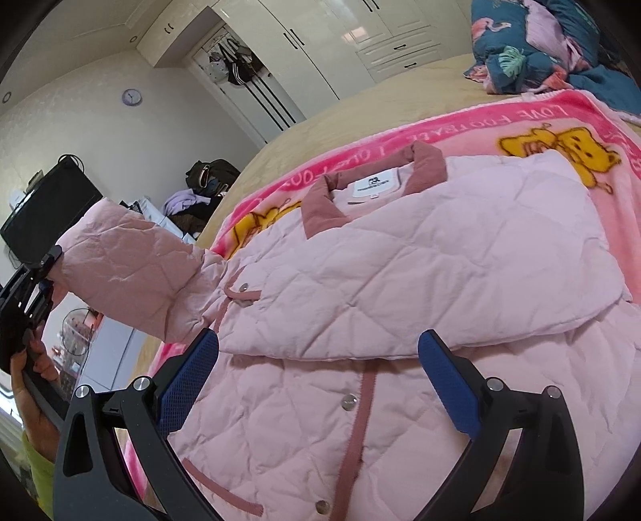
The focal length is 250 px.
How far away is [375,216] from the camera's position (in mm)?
258

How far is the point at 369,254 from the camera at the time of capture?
0.219 metres

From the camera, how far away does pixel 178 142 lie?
200.4 cm

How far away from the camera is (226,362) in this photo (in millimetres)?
295

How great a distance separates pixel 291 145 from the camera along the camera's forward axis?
40.58 inches

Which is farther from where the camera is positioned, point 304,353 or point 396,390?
point 304,353

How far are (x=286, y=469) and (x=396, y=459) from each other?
9.8 cm

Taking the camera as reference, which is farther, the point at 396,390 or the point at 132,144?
the point at 132,144

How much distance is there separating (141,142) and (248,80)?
1583mm

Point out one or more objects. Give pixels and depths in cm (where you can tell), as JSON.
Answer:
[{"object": "pink cartoon blanket", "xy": [540, 132]}, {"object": "pale pink quilted jacket", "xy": [400, 280], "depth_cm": 19.2}, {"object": "darker pink collar", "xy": [332, 204], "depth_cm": 36.3}]

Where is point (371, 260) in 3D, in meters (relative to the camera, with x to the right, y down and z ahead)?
(0.046, -0.003, 0.214)

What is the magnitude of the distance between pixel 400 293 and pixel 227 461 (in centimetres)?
24.5

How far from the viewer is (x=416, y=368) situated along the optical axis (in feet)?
0.560

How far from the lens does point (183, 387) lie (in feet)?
0.239

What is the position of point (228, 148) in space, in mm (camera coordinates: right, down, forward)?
(-1116, -1406, 2650)

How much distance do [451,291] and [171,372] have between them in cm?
17.9

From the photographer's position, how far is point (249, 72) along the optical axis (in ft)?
7.378

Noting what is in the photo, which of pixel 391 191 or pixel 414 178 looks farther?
pixel 391 191
